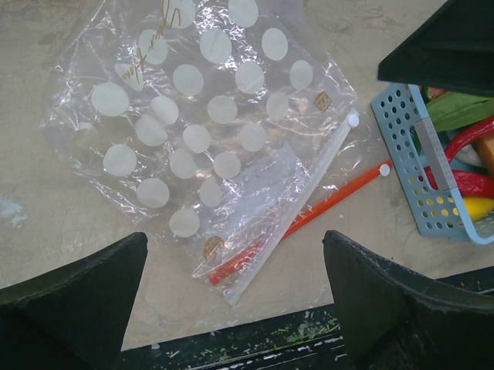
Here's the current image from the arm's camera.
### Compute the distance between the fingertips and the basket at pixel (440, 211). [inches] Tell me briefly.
My estimate: 12 inches.

